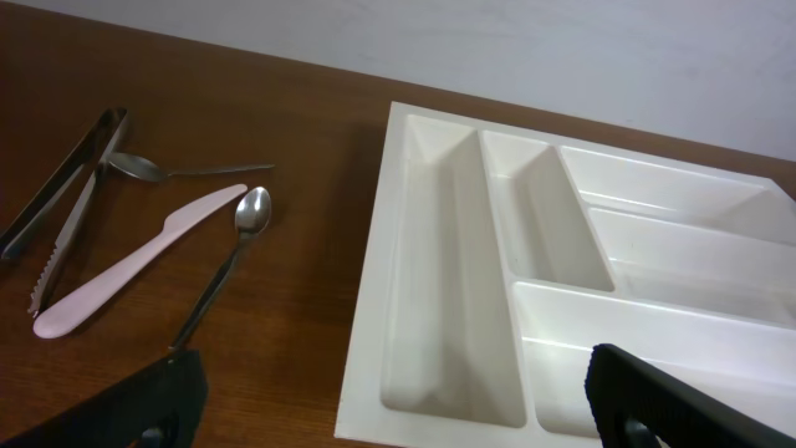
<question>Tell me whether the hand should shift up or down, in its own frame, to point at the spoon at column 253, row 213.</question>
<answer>Down.</answer>
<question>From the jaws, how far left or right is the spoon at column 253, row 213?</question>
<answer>111 millimeters to the left.</answer>
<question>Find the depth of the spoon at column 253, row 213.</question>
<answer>307 millimeters.</answer>
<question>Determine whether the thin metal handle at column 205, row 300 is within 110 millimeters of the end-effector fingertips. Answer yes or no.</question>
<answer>No.</answer>
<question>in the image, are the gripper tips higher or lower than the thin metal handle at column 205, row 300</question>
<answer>Lower.</answer>
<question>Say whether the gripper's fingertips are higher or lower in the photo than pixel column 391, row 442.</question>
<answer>Higher.</answer>
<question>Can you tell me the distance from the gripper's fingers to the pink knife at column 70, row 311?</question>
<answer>235 millimeters.</answer>
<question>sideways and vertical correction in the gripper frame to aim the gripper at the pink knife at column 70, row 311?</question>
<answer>190 millimeters to the left, then 75 millimeters down.</answer>
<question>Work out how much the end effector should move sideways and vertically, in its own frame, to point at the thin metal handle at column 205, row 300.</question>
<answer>125 millimeters to the left, then 86 millimeters down.</answer>
